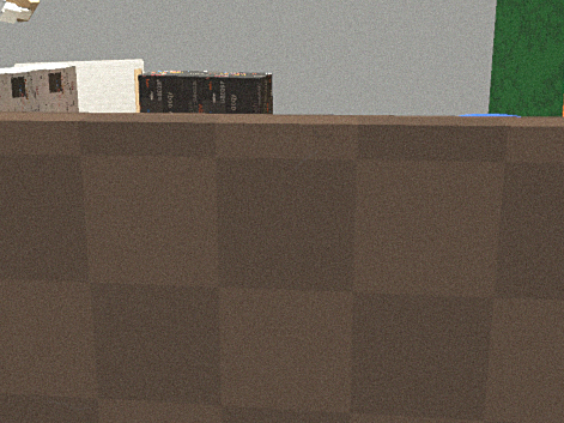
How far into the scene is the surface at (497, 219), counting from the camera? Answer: approximately 28.6 cm
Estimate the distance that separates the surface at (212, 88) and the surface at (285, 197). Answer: approximately 72.2 cm
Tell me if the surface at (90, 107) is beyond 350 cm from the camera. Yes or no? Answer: no
